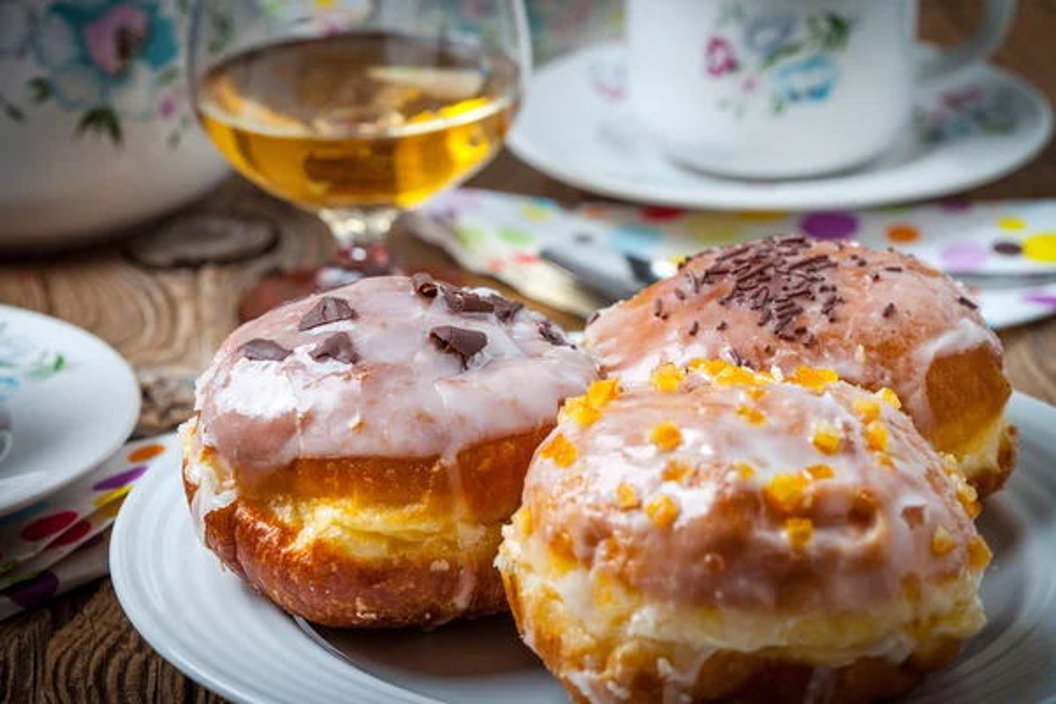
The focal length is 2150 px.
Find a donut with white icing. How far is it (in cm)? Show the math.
Pixel: (831, 331)
Edges: (606, 310), (1007, 381)
Apparent span = √((1007 - 606)² + (381 - 310)²) = 407 px
Real span ≈ 7.6 cm
Distance = focal length · real span / apparent span = 2150 · 7.6 / 407 = 40.1 cm
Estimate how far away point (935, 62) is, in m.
0.596
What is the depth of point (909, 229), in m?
0.564
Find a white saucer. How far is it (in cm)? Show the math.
Pixel: (636, 171)
Edges: (509, 139), (1042, 145)
Apparent span = √((1042 - 509)² + (145 - 139)²) = 533 px
Real span ≈ 14.5 cm
Distance = focal length · real span / apparent span = 2150 · 14.5 / 533 = 58.5 cm
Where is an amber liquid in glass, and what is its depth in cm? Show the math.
Pixel: (358, 117)
Edges: (203, 120), (513, 113)
Apparent span = √((513 - 203)² + (120 - 113)²) = 310 px
Real span ≈ 7.6 cm
Distance = focal length · real span / apparent span = 2150 · 7.6 / 310 = 52.7 cm
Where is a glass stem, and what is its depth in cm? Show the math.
Pixel: (359, 227)
Edges: (330, 227), (391, 226)
Apparent span = √((391 - 330)² + (227 - 226)²) = 61 px
Real span ≈ 1.6 cm
Distance = focal length · real span / apparent span = 2150 · 1.6 / 61 = 56.4 cm
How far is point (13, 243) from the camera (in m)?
0.558
